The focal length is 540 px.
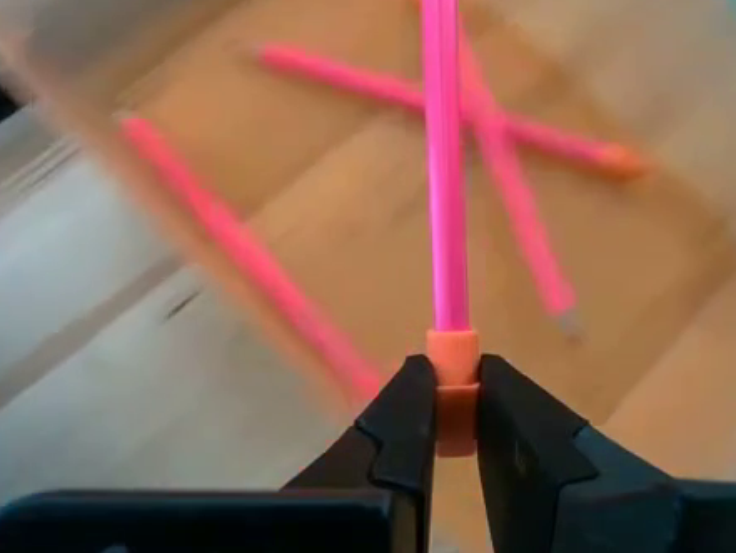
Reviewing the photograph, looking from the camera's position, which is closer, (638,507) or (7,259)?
(638,507)

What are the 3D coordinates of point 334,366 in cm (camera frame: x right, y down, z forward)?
(-1.3, 3.5, 21.1)

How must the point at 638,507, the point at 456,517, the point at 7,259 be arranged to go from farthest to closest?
the point at 7,259 > the point at 456,517 > the point at 638,507

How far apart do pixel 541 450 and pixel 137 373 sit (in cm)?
18.2

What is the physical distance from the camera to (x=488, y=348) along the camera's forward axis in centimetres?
21.2

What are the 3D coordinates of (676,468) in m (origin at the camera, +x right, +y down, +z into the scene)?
(0.122, 0.076, 0.202)

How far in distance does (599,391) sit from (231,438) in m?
0.145

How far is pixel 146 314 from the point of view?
216mm

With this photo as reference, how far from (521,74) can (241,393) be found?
181 mm

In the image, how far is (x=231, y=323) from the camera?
21.6 centimetres

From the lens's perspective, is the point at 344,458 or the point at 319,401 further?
the point at 319,401

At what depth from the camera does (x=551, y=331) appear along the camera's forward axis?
213 millimetres

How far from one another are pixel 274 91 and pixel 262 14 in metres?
0.037

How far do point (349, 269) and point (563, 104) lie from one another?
0.395 feet

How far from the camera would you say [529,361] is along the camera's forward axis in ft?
0.691

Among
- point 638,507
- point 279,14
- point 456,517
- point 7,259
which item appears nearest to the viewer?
point 638,507

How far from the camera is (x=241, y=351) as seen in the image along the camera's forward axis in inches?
8.39

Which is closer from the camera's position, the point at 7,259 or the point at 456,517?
the point at 456,517

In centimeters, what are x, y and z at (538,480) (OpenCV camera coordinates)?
(2.2, 2.6, 6.7)

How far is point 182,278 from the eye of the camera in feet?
0.721

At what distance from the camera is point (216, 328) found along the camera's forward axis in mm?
215

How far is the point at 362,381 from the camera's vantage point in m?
0.209

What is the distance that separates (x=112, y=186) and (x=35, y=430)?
0.098m
